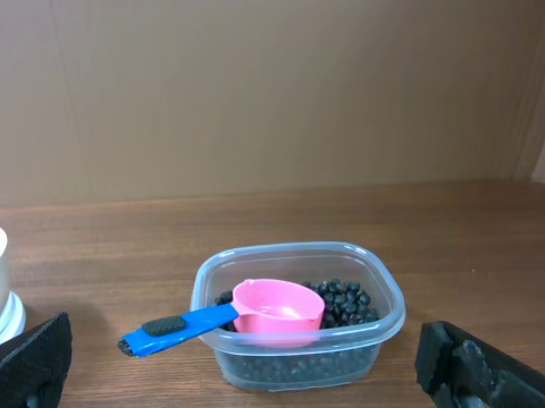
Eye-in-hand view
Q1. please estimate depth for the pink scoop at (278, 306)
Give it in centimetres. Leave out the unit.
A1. 30.6

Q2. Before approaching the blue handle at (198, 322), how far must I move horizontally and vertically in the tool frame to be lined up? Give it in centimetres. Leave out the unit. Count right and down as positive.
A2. -3.5, 10.2

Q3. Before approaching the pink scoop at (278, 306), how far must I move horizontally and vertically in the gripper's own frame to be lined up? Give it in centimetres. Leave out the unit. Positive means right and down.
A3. 2.2, 13.4

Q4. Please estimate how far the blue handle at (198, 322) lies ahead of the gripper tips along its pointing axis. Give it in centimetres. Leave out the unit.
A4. 11.7

